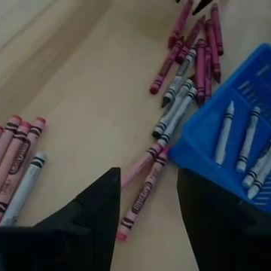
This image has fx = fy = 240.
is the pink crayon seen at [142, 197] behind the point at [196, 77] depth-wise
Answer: No
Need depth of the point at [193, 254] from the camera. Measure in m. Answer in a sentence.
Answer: The range from the camera to the point at [193, 254] is 0.202 m.
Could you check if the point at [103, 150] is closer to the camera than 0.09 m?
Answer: No
